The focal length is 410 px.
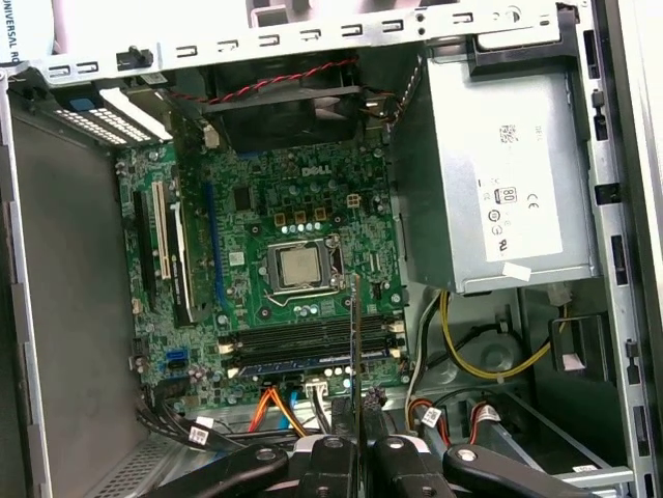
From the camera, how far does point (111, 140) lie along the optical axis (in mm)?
350

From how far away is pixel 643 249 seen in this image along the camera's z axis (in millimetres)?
212

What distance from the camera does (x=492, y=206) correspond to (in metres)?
0.228

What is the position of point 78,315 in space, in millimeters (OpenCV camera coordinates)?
(-184, 45, 297)

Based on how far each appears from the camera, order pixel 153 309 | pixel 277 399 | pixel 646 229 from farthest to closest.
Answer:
pixel 153 309
pixel 277 399
pixel 646 229

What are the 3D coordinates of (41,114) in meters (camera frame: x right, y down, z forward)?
(-0.198, -0.096, 0.278)

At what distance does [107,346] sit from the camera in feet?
1.076

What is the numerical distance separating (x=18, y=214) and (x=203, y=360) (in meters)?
0.196

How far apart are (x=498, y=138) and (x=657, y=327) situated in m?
0.129

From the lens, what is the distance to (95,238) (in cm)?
33.2

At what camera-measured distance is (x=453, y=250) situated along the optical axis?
0.229m

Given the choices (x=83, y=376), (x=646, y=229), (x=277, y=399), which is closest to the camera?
(x=646, y=229)

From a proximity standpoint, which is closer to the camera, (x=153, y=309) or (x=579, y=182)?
(x=579, y=182)

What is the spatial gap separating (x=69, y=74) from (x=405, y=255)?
27.9cm

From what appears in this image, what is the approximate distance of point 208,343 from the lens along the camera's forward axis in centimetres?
36.8

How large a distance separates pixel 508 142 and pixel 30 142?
30.5 centimetres

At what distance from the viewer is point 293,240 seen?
369 mm

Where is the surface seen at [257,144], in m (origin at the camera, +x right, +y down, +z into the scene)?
(-0.052, -0.079, 0.294)

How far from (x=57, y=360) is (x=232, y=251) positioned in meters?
0.156

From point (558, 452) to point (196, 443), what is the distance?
25.1cm

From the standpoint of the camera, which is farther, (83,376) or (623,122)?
(83,376)

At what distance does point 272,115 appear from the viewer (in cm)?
25.4

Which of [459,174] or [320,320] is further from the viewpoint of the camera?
[320,320]
